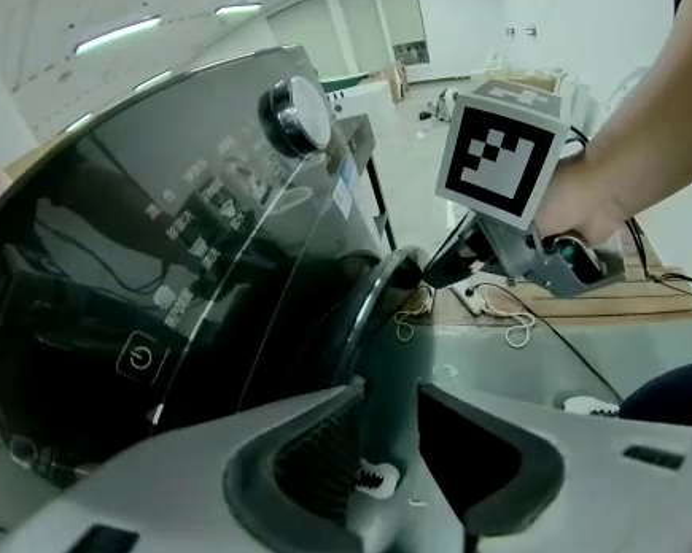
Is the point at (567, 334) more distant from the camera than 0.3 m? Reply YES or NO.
YES.
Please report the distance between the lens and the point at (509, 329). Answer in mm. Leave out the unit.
706
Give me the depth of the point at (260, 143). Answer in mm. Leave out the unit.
144
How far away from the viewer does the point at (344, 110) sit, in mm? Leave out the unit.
2684
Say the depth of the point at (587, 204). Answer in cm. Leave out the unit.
10.5
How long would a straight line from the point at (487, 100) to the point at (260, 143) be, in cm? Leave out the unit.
13.8
